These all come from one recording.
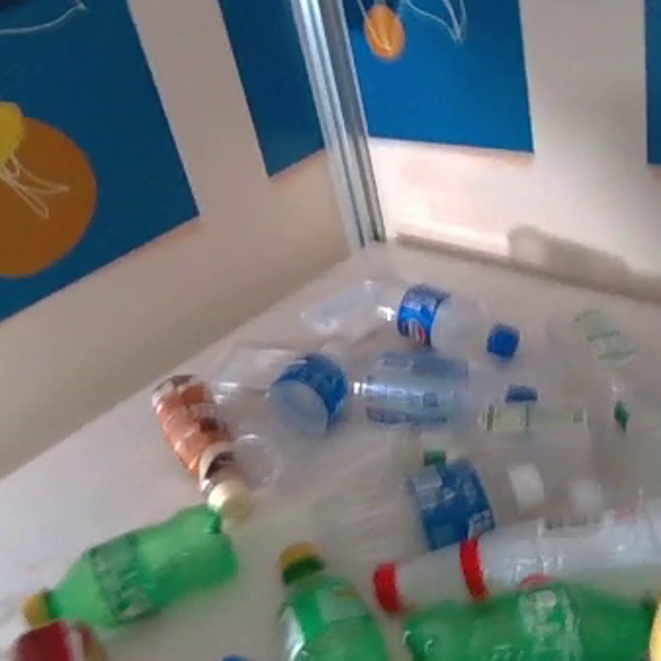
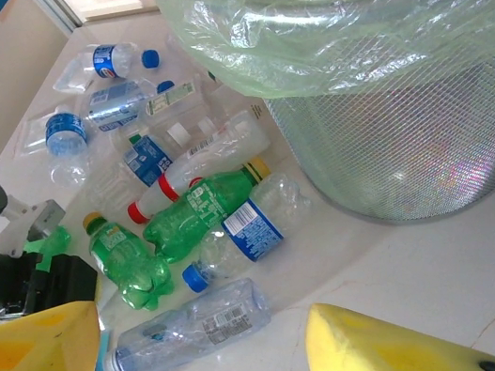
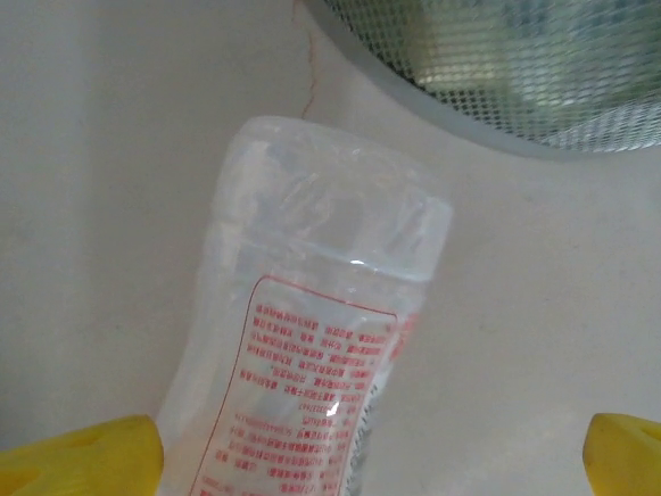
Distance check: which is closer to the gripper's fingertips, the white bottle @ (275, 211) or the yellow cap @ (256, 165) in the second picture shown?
the white bottle

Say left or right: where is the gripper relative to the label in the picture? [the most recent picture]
right

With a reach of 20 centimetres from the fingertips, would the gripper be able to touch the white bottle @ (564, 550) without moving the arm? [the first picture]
no

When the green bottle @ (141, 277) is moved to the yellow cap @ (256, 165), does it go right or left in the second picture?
right

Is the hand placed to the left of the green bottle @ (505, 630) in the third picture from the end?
yes

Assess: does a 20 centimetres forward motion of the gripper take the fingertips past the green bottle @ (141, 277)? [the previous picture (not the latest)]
no

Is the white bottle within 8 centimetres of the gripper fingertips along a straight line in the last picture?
yes

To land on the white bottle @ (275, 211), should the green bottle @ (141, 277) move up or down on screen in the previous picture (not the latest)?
up

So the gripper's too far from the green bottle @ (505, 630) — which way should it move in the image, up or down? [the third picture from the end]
down

